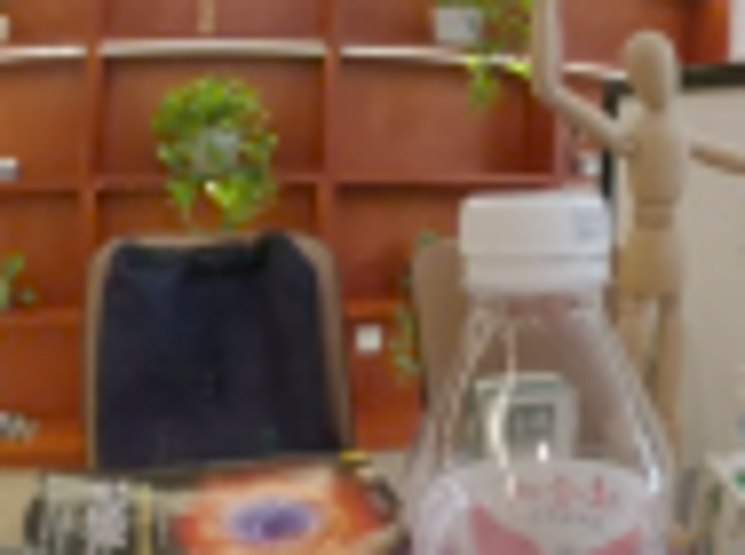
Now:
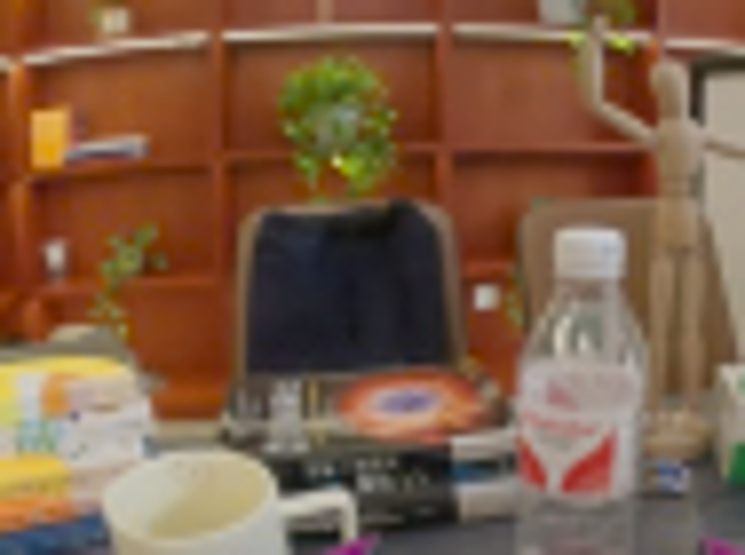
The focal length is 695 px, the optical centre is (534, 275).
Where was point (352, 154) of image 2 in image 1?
[229, 182]
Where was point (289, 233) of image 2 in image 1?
[143, 271]
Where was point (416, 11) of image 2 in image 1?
[304, 28]
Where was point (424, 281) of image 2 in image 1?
[299, 325]
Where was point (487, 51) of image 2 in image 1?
[376, 73]
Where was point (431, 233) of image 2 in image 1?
[308, 270]
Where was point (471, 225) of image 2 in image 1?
[353, 262]
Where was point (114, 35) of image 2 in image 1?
out of view
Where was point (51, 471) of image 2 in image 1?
out of view
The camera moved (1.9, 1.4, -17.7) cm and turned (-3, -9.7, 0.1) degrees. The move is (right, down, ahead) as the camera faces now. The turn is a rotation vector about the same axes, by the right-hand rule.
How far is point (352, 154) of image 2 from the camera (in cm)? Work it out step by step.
Same point in image 1: (229, 182)
Lens distortion: too large to triangulate
Estimated depth ≈ 218.7 cm
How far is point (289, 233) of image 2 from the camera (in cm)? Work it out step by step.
Same point in image 1: (143, 271)
Lens distortion: too large to triangulate
Estimated depth ≈ 107.0 cm
